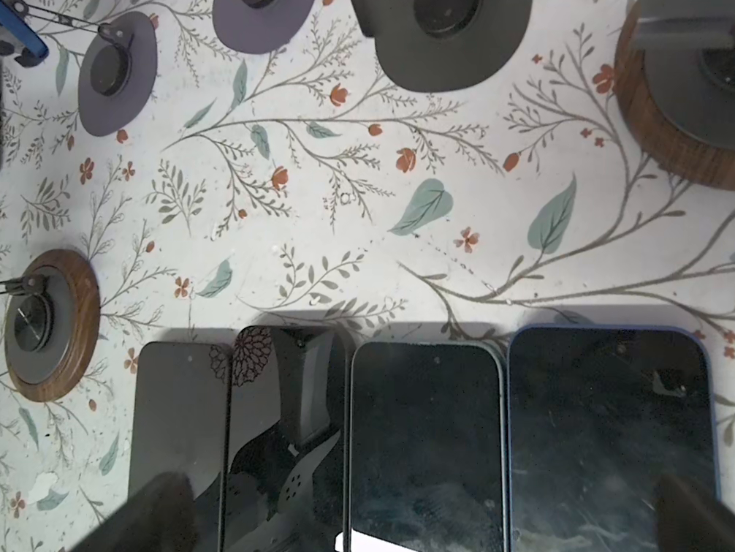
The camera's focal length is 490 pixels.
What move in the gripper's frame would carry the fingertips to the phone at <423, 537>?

left 0.1 cm / down 11.0 cm / forward 6.5 cm

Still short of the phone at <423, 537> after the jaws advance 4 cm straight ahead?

yes

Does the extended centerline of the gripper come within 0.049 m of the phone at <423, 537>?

no

